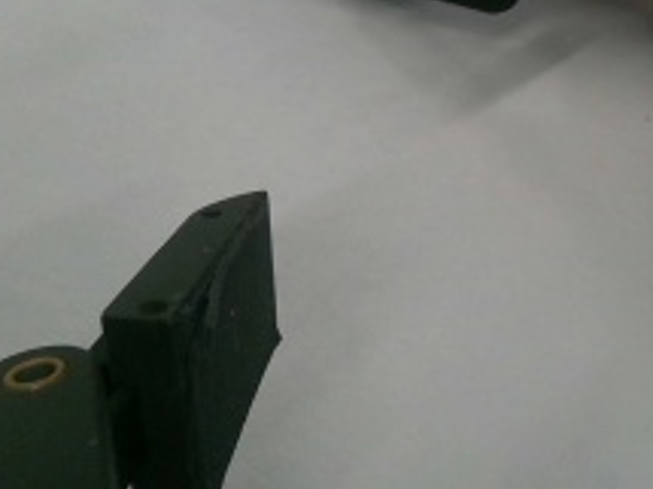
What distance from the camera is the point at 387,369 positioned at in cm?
16.5

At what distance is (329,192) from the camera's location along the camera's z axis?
183 millimetres

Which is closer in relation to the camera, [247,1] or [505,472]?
[505,472]

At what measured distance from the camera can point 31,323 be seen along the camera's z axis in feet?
0.481

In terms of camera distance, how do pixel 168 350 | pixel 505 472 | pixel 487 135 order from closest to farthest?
pixel 168 350 < pixel 505 472 < pixel 487 135

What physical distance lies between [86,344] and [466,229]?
105 millimetres

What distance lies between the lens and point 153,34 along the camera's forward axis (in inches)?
7.45

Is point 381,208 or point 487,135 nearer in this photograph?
point 381,208

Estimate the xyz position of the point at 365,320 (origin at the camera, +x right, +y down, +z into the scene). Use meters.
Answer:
(0.011, 0.019, 0.169)

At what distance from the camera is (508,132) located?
216 millimetres

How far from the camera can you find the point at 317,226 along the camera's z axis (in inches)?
6.99

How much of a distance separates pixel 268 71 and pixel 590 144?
116 mm

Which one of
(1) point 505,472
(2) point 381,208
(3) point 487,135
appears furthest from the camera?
(3) point 487,135

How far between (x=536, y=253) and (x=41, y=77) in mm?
144

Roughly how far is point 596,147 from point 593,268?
5.2cm

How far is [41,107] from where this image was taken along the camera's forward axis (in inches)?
6.66

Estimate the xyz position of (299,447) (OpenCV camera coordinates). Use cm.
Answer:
(-0.6, 4.6, 15.0)

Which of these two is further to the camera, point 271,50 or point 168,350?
point 271,50

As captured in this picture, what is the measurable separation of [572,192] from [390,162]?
0.066 m

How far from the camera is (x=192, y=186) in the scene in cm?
17.2

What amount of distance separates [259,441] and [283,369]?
0.018 m

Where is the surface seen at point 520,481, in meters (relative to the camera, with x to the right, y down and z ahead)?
(0.049, 0.060, 0.162)

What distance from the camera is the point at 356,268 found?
0.175 meters
